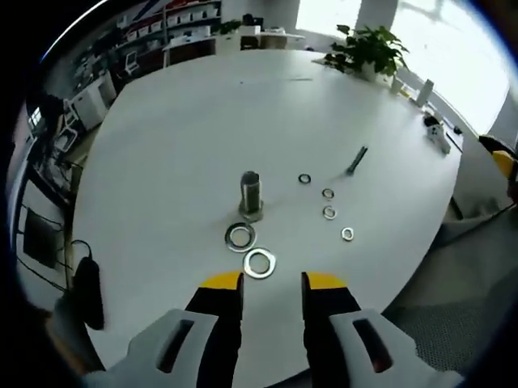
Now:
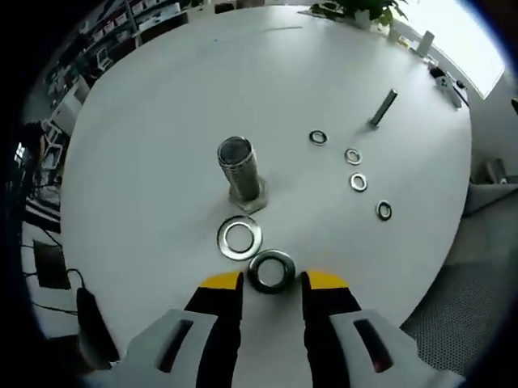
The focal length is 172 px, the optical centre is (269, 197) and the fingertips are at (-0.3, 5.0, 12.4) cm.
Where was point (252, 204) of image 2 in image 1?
[253, 215]
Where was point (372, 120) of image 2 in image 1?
[349, 168]
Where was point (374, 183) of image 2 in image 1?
[342, 214]
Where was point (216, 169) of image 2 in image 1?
[230, 187]
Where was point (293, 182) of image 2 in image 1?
[282, 206]
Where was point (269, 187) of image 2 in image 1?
[265, 207]
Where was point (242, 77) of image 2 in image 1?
[257, 121]
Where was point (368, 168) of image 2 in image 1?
[339, 203]
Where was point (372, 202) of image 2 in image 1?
[339, 228]
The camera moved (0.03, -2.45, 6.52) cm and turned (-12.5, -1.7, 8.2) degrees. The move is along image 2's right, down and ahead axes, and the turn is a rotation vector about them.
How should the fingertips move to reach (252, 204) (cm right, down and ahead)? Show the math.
In image 1: (253, 215)
Lens distortion: small
With the camera's turn undone = (253, 215) rotated by (12.5, 1.7, -8.2) degrees = (258, 179)
Parallax in y = 179 - 204 = -25 px
Pixels from centre = 179 - 197 = -18 px
Depth = (focal length · move down - pixels from centre · move ahead) / parallax = (172 · (-2.45) - (-18) · 6.52) / (-25) = (-421.4 - (-117.36)) / (-25) = -304.04 / (-25) = 12.2 cm
Right of the camera = (x - centre x) · depth / focal length = (252 - 269) · 12.2 / 172 = -1.2 cm
Down from the camera = (y - centre y) · depth / focal length = (204 - 197) · 12.2 / 172 = 0.5 cm
Offset = (right, down, depth) - fingertips = (-1.2, 0.5, 12.2) - (-0.3, 5.0, 12.4) = (-0.9, -4.5, -0.2) cm
If I closed now, would that point be between the fingertips? no
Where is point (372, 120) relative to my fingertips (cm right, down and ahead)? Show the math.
In image 1: (349, 168)
Lens distortion: too large to triangulate
Depth ≈ 16.5 cm
Right of the camera ≈ 12.4 cm
Down from the camera ≈ -9.4 cm
Offset = (right, down, depth) - fingertips = (12.4, -9.4, 16.5) - (-0.3, 5.0, 12.4) = (12.7, -14.4, 4.1) cm
If I closed now, would that point be between the fingertips? no
